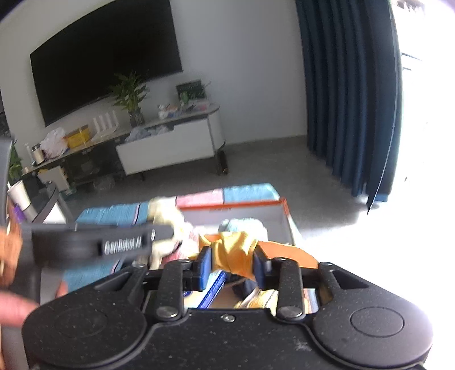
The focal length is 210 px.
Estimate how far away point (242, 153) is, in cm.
166.2
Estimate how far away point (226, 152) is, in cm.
171.7
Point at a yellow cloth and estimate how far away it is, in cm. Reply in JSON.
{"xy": [233, 249], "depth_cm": 13.7}
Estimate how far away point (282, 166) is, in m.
1.40
